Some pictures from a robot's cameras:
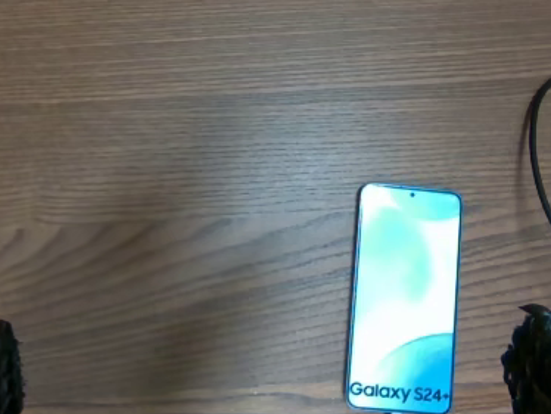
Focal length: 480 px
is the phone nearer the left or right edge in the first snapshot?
right
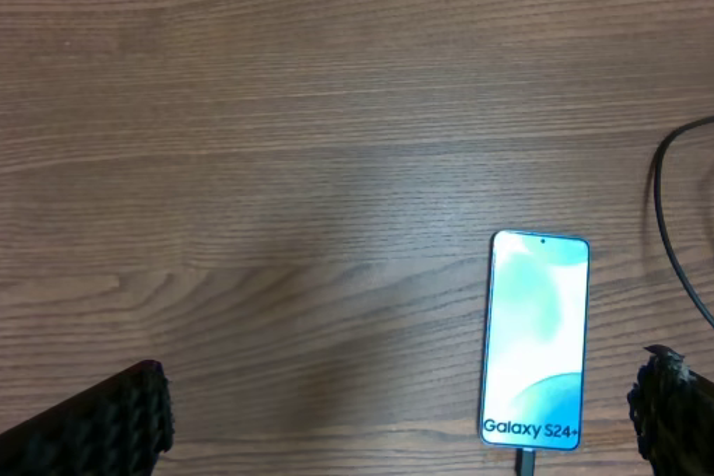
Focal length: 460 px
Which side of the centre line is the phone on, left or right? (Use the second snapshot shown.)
right
